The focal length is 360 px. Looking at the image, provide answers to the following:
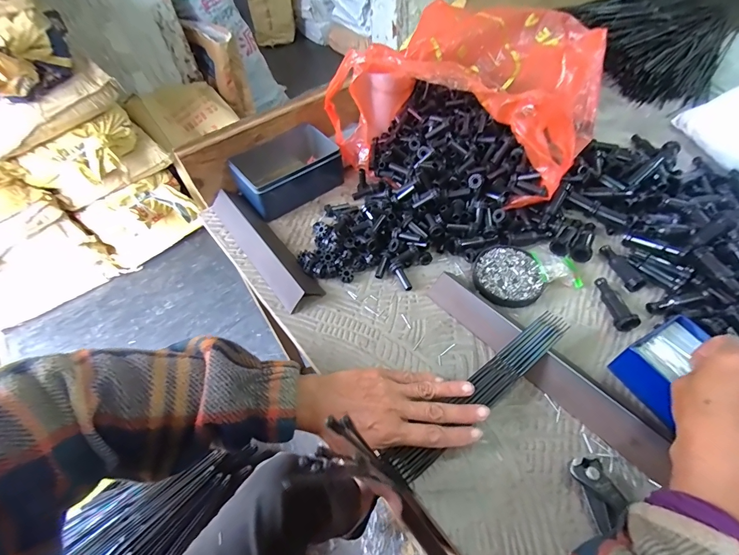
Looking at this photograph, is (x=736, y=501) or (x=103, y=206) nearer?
(x=736, y=501)

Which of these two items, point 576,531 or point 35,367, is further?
point 576,531

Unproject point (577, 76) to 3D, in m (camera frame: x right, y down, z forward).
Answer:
(0.300, -0.289, 0.516)

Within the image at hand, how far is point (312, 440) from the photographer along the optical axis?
40.82 inches

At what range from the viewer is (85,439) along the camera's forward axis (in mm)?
262

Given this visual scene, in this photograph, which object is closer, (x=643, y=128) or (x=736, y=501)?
(x=736, y=501)

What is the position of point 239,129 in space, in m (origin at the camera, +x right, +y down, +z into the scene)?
(-0.187, -0.214, 0.518)

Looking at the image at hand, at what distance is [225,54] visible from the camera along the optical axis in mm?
1802

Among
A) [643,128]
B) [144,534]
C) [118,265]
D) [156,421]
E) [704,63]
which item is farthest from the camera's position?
[118,265]

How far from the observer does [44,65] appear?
1.085 metres

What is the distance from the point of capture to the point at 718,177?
0.527m

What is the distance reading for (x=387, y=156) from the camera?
539mm

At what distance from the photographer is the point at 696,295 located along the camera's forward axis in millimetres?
409

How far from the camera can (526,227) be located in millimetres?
479

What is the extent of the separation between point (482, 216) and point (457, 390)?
243 millimetres

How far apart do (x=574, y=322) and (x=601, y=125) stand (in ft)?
1.527

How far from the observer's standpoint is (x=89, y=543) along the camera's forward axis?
2.865 feet

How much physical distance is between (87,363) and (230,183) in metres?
0.342

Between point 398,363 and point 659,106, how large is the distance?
73.9cm

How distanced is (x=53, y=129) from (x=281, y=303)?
1383mm

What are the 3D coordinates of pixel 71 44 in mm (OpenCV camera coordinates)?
(-1242, -970, 1493)

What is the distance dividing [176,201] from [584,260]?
1647 mm

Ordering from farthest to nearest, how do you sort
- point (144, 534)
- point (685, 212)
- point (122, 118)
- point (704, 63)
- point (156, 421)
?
1. point (122, 118)
2. point (144, 534)
3. point (704, 63)
4. point (685, 212)
5. point (156, 421)
